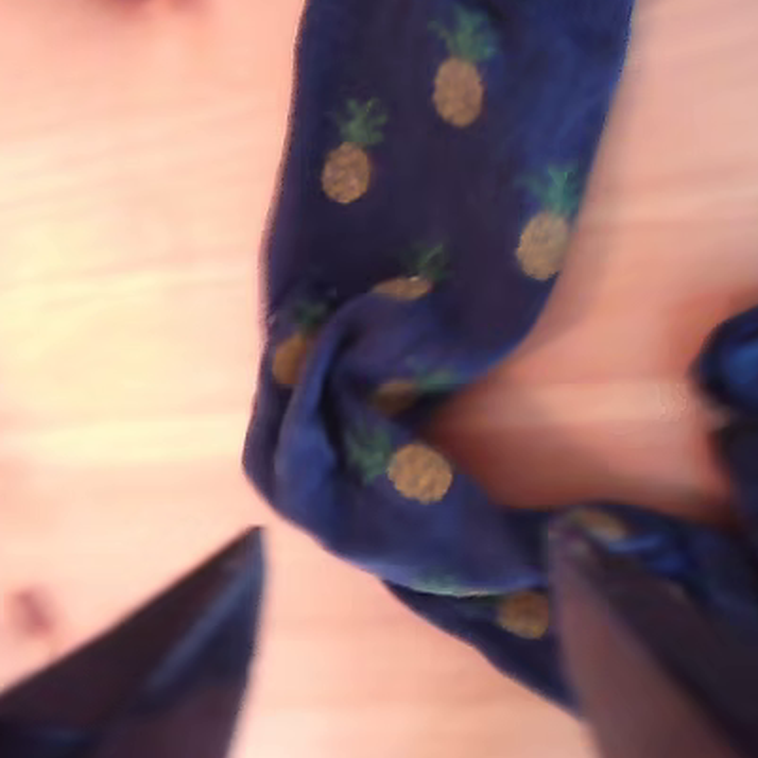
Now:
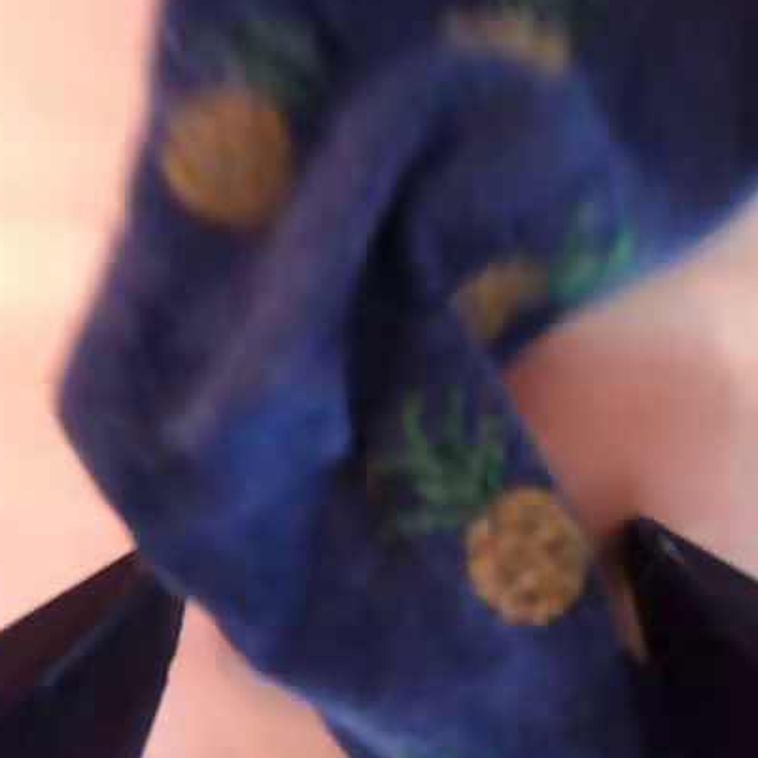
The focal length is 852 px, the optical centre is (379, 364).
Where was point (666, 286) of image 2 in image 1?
[542, 387]
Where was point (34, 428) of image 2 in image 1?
[246, 510]
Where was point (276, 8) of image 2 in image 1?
[323, 300]
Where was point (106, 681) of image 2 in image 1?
on the gripper
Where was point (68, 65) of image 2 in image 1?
[239, 334]
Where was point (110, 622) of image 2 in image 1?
on the gripper
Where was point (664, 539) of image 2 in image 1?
on the gripper
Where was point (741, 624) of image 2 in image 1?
on the gripper
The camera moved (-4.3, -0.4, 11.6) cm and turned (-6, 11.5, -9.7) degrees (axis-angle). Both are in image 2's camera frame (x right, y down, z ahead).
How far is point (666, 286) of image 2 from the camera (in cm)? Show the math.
Same point in image 1: (542, 387)
Lens distortion: small
Without the rotation = (542, 387) rotated by (6, -11.5, 9.7) degrees = (371, 311)
Shift in x = 371 - 666 = -295 px
Pixels from centre = 371 - 379 = -8 px
Depth = (focal length × move right - pixels from centre × move ahead) / shift = (852 × (-4.3) - (-8) × 11.6) / (-295) = (-3663.6 - (-92.8)) / (-295) = -3570.8 / (-295) = 12.1 cm
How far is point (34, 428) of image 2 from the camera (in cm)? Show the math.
Same point in image 1: (246, 510)
Lens distortion: small
Without the rotation = (246, 510) rotated by (6, -11.5, 9.7) degrees = (49, 385)
Shift in y = 385 - 428 = -43 px
Pixels from centre = 385 - 364 = 21 px
Depth = (focal length × move down - pixels from centre × move ahead) / shift = (852 × (-0.4) - 21 × 11.6) / (-43) = (-340.8 - 243.6) / (-43) = -584.4 / (-43) = 13.6 cm
